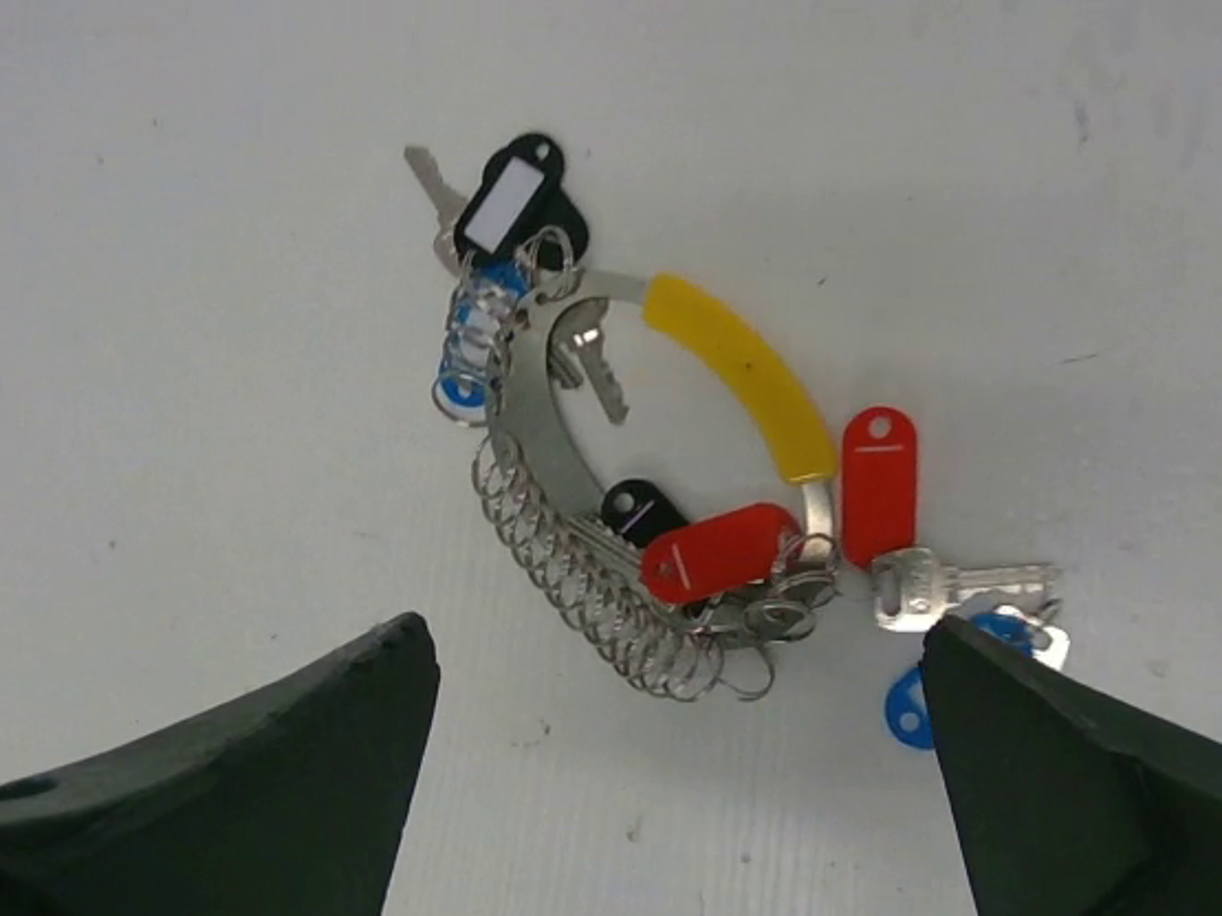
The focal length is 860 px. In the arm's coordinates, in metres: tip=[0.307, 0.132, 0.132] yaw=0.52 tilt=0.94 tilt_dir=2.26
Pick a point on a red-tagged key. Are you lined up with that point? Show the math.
Red-tagged key: pixel (721, 553)
Going straight down, the gripper lands at: (764, 604)
Offset right in the picture ≈ -0.012 m
Offset up in the picture ≈ 0.016 m
Picture right, in the arm's axes = (cos(yaw), sin(yaw)) = (cos(0.52), sin(0.52)) = (0.868, 0.497)
Picture up, in the arm's axes = (-sin(yaw), cos(yaw)) = (-0.497, 0.868)
Move = offset right × picture right + offset up × picture up = -0.012 × (0.868, 0.497) + 0.016 × (-0.497, 0.868) = (-0.018, 0.008) m
New position = tip + move = (0.307, 0.132) + (-0.018, 0.008) = (0.289, 0.140) m
Distance to move = √((-0.018)² + 0.008²) = 0.01970 m
Lined up (within 0.02 m)? 0.01970 < 0.02, so yes
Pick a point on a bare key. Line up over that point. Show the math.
Bare key: pixel (917, 591)
Going straight down, the gripper lands at: (764, 604)
Offset right in the picture ≈ 0.044 m
Offset up in the picture ≈ 0.005 m
Picture right, in the arm's axes = (cos(yaw), sin(yaw)) = (cos(0.52), sin(0.52)) = (0.868, 0.497)
Picture up, in the arm's axes = (-sin(yaw), cos(yaw)) = (-0.497, 0.868)
Move = offset right × picture right + offset up × picture up = 0.044 × (0.868, 0.497) + 0.005 × (-0.497, 0.868) = (0.036, 0.026) m
New position = tip + move = (0.307, 0.132) + (0.036, 0.026) = (0.343, 0.158) m
Distance to move = √(0.036² + 0.026²) = 0.044 m
Lined up before moving (within 0.02 m)? 0.044 ≥ 0.02, so no
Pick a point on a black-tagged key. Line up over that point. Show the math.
Black-tagged key: pixel (520, 197)
Going straight down, the gripper lands at: (764, 604)
Offset right in the picture ≈ -0.080 m
Offset up in the picture ≈ 0.132 m
Picture right, in the arm's axes = (cos(yaw), sin(yaw)) = (cos(0.52), sin(0.52)) = (0.868, 0.497)
Picture up, in the arm's axes = (-sin(yaw), cos(yaw)) = (-0.497, 0.868)
Move = offset right × picture right + offset up × picture up = -0.080 × (0.868, 0.497) + 0.132 × (-0.497, 0.868) = (-0.135, 0.075) m
New position = tip + move = (0.307, 0.132) + (-0.135, 0.075) = (0.172, 0.207) m
Distance to move = √((-0.135)² + 0.075²) = 0.154 m
Lined up before moving (within 0.02 m)? 0.154 ≥ 0.02, so no
